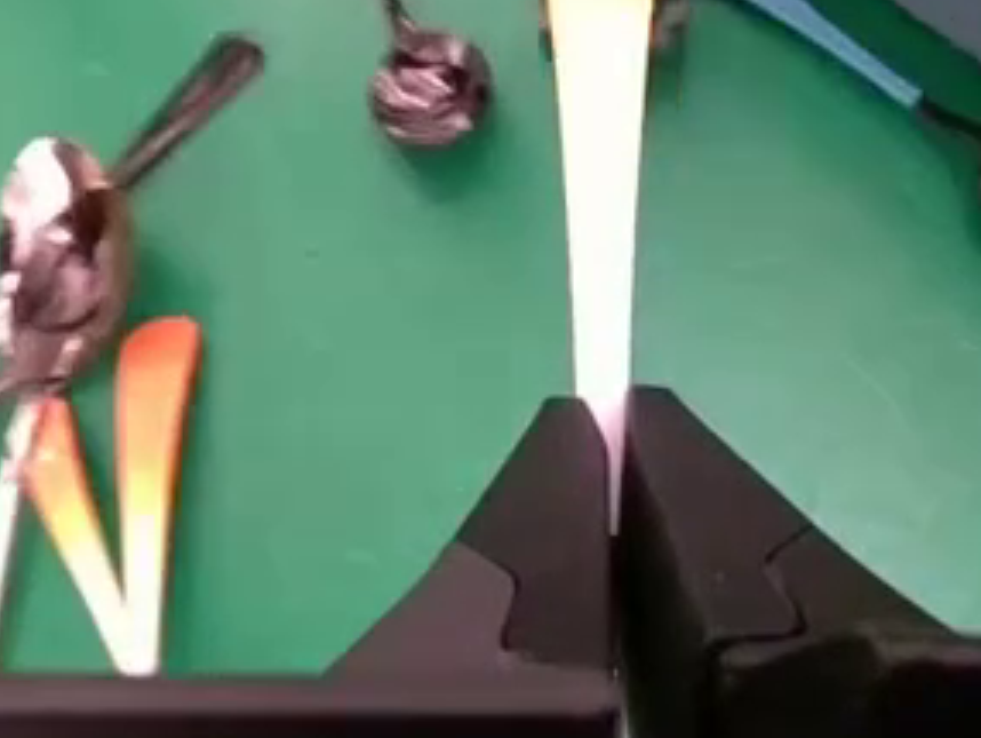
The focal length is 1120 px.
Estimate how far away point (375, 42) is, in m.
0.33
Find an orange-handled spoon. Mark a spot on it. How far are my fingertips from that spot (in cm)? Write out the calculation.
Where the fingertips would meet: pixel (574, 449), depth ≈ 10.9 cm
Orange-handled spoon: pixel (156, 375), depth ≈ 29.1 cm
Ahead = object depth - fingertip depth = 29.1 - 10.9 = 18.2 cm
Right of the fingertips ≈ -9.2 cm
Down from the fingertips ≈ 1.2 cm
Total distance = √(ahead² + right² + down²) = √(18.2² + (-9.2)² + 1.2²) = 20.4 cm
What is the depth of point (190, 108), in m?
0.34
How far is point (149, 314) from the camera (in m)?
0.31
